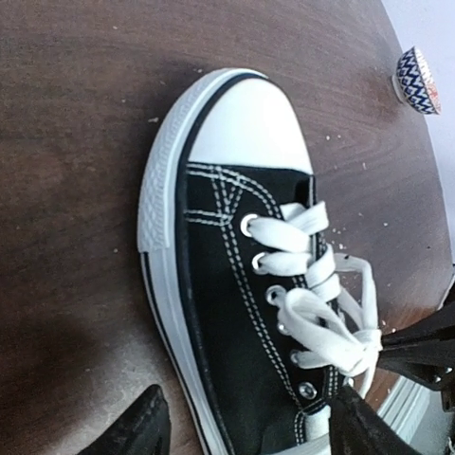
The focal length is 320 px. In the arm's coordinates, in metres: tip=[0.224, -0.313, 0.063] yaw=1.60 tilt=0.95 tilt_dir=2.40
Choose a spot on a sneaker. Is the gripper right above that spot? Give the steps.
Sneaker: at (248, 298)
Spot straight below the gripper: (183, 379)
Offset right in the picture ≈ 0.023 m
Offset up in the picture ≈ 0.035 m
Picture right, in the arm's axes = (cos(yaw), sin(yaw)) = (cos(1.60), sin(1.60)) = (-0.029, 1.000)
Picture up, in the arm's axes = (-sin(yaw), cos(yaw)) = (-1.000, -0.029)
Move = offset right × picture right + offset up × picture up = 0.023 × (-0.029, 1.000) + 0.035 × (-1.000, -0.029) = (-0.036, 0.022) m
Target = tip + move = (0.224, -0.313) + (-0.036, 0.022) = (0.188, -0.291) m
Length of the move = √((-0.036)² + 0.022²) = 0.042 m
Lined up (within 0.02 m)? 0.042 ≥ 0.02, so no
